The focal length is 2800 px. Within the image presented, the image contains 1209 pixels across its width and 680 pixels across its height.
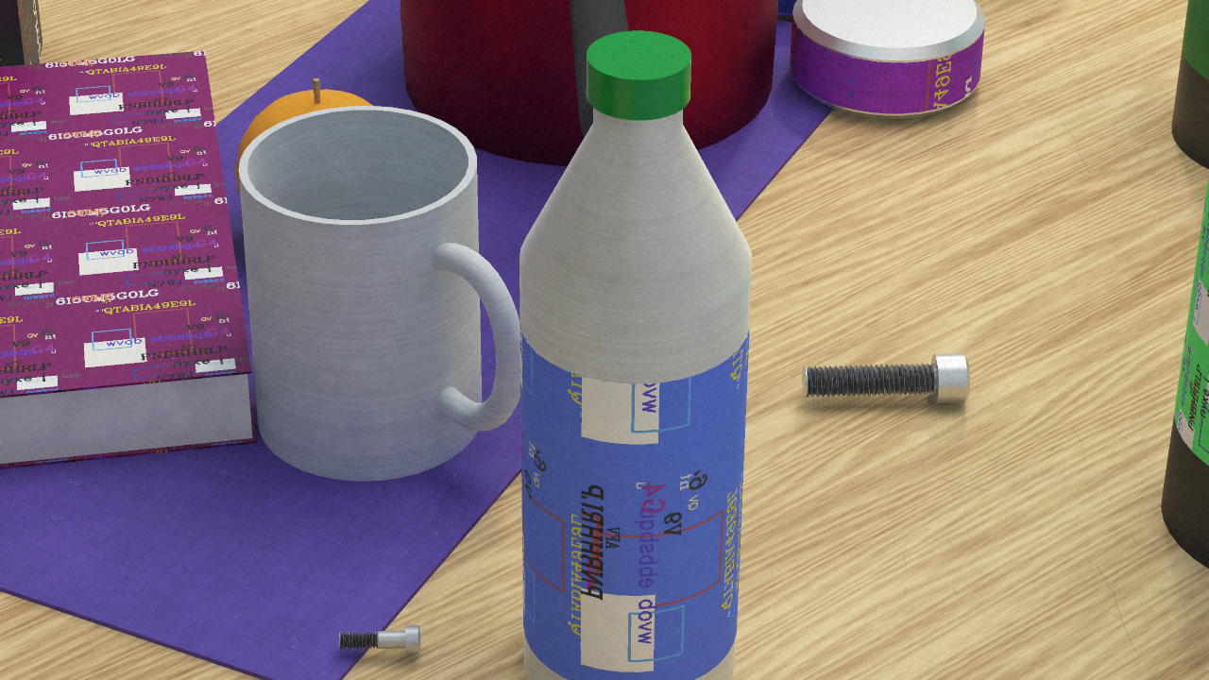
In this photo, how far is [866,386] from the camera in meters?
1.037

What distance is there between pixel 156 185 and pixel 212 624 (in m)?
0.241

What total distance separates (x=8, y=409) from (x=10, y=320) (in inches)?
1.85

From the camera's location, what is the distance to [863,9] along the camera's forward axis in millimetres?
1233

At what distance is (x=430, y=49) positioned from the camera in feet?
3.913

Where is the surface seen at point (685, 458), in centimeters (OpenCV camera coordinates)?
(2.4, 3.6, 83.7)

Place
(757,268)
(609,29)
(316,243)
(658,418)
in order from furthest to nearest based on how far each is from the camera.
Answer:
(757,268)
(609,29)
(316,243)
(658,418)

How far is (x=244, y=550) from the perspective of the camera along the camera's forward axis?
0.965m

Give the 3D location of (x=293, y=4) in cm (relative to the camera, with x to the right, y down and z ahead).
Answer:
(-14.6, -15.8, 131.5)

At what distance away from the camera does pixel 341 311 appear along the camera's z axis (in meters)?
0.959

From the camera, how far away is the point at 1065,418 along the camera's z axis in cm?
103.7

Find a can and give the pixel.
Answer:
[887, 54]

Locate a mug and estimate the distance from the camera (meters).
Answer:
[370, 294], 0.955 meters

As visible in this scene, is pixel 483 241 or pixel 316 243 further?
pixel 483 241

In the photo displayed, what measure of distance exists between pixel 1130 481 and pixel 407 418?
260 mm

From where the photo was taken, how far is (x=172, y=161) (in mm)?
1124

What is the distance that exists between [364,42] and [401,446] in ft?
1.107

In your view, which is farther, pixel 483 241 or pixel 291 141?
pixel 483 241

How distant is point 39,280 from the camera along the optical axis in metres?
1.049
